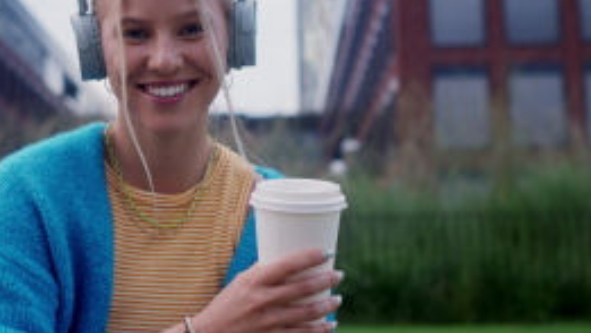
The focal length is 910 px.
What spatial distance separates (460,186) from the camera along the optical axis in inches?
551

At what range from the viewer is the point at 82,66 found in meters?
2.05

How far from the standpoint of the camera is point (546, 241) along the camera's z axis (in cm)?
1257

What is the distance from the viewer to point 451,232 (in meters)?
12.5

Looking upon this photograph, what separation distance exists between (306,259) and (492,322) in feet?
36.2

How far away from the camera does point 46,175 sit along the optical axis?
1877mm

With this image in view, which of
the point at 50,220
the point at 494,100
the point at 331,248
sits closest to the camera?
the point at 331,248

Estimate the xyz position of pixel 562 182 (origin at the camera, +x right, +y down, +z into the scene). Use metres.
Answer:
(3.59, 0.21, 13.26)

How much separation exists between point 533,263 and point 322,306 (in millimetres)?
11228

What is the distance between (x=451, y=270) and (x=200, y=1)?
1076 centimetres

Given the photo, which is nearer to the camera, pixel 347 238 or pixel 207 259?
pixel 207 259

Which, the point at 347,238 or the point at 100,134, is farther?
the point at 347,238

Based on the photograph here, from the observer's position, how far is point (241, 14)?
2.02 meters

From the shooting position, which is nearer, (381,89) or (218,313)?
(218,313)

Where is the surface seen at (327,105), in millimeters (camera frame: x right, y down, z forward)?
(2536, -5153, 78034)

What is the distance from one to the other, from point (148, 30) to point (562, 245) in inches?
445

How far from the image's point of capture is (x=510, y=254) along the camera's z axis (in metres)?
12.4

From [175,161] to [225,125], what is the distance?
1.36 feet

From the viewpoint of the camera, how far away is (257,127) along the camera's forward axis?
649 inches

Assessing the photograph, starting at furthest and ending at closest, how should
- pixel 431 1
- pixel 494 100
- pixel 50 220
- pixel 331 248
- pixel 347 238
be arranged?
pixel 431 1, pixel 494 100, pixel 347 238, pixel 50 220, pixel 331 248

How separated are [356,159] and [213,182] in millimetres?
14362

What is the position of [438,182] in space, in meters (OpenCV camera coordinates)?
(2.14, 0.24, 14.52)

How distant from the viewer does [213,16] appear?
1.92 meters
